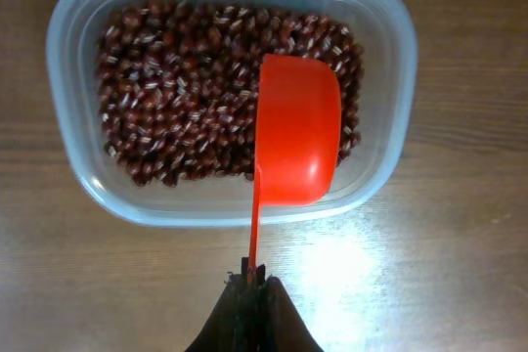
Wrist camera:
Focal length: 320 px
> How far is the scoop @ [298, 108] from the end effector fingertips? A rough figure will do.
Roughly 58 mm.
